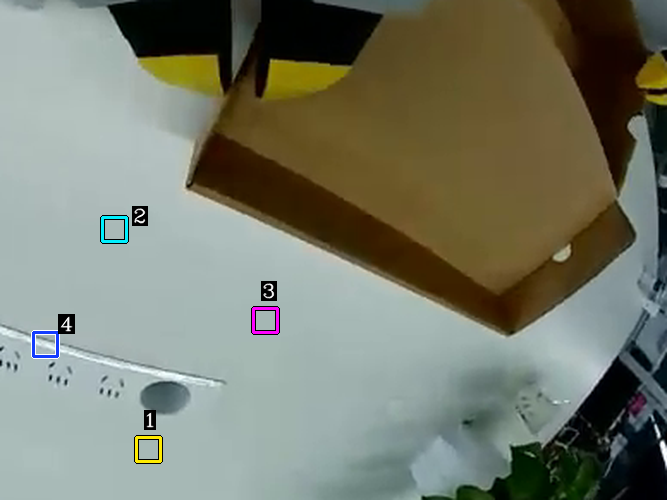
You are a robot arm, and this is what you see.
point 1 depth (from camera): 0.275 meters
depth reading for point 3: 0.257 meters
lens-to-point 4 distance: 0.188 meters
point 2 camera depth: 0.181 meters
